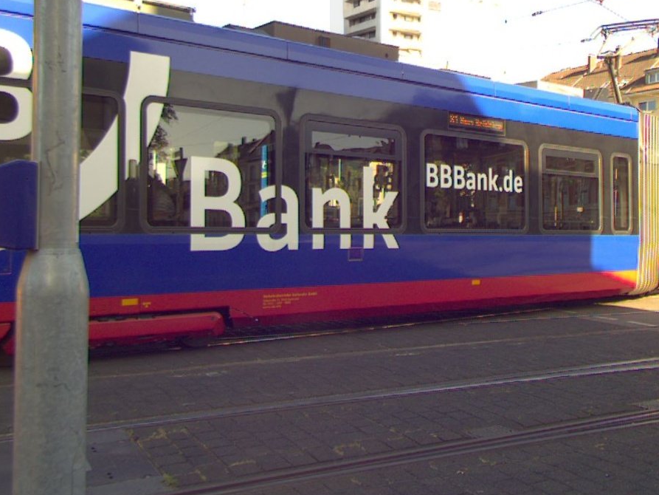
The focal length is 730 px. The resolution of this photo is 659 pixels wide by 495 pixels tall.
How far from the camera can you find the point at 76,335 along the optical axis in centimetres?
673

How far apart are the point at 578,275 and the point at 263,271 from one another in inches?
222

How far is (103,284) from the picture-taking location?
685 cm

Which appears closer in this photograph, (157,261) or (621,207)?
(157,261)

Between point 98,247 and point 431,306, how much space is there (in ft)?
18.7

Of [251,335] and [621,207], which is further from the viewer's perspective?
[621,207]

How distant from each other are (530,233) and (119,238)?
19.6ft

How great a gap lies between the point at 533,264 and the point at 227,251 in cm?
500

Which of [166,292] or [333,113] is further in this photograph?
[333,113]

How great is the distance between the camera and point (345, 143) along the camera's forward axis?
11.5m

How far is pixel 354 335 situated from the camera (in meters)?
8.43

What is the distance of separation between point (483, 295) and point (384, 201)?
2.28 m

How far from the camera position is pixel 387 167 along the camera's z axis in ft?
28.9

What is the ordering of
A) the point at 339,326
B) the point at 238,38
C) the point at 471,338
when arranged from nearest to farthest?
the point at 238,38, the point at 471,338, the point at 339,326

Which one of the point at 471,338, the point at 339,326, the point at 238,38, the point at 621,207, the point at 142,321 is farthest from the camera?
the point at 621,207

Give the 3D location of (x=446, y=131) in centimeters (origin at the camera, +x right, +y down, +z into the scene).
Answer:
(152, -145, 934)

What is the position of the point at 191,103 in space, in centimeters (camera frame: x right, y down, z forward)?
(-138, -138, 731)

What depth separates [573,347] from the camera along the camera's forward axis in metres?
7.71

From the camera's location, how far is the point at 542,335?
839 cm

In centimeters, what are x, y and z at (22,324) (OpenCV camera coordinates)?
(-266, 64, 651)

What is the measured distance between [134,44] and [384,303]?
4.08 m

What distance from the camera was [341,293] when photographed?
8.48 meters

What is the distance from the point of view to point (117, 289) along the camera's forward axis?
22.8 ft
